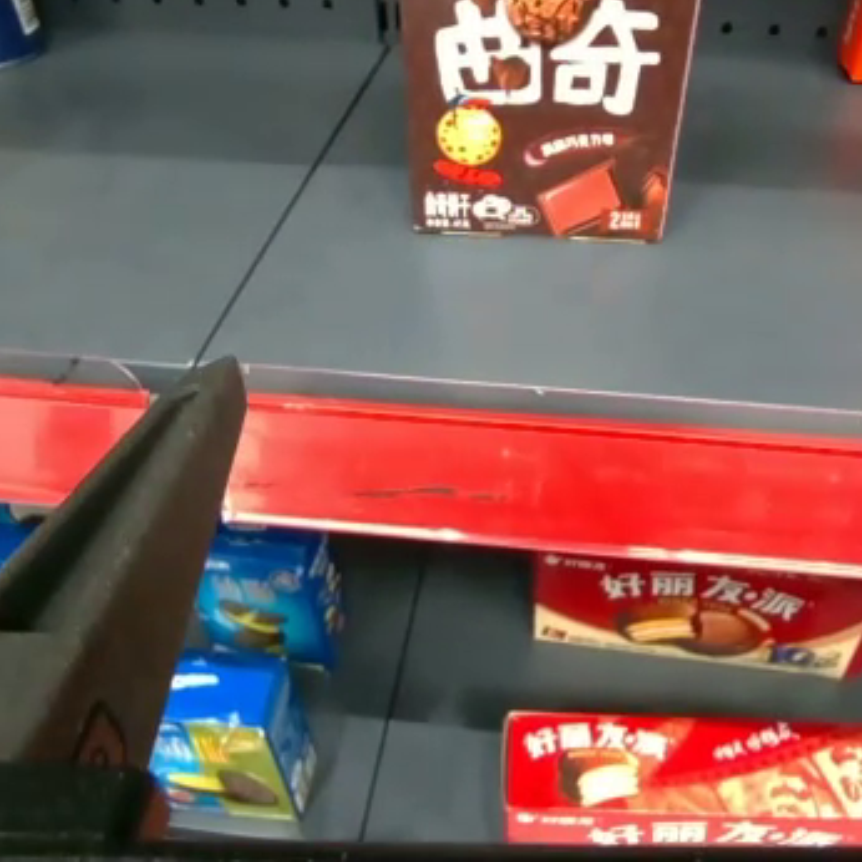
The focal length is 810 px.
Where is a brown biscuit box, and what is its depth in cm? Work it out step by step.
Pixel: (544, 43)
Edge pixels: (409, 103), (681, 103)
Size in pixels = 681 - 409 = 272 px
Physical size ≈ 9.1 cm
Depth = focal length * physical size / size in pixels = 810 * 9.1 / 272 = 27.1 cm
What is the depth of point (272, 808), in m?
0.54
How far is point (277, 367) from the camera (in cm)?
24.7
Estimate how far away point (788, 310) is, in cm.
27.1
